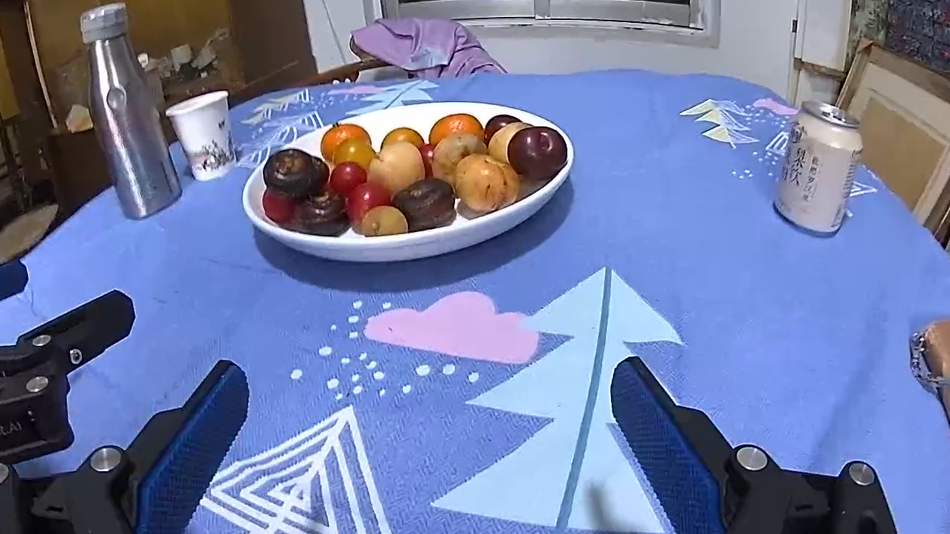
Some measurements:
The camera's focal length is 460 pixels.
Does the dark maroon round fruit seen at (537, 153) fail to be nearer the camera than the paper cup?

no

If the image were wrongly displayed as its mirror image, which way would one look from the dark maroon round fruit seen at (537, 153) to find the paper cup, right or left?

right

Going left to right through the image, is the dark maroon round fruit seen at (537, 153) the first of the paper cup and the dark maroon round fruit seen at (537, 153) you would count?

no

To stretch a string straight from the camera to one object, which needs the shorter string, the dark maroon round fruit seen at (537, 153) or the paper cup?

the dark maroon round fruit

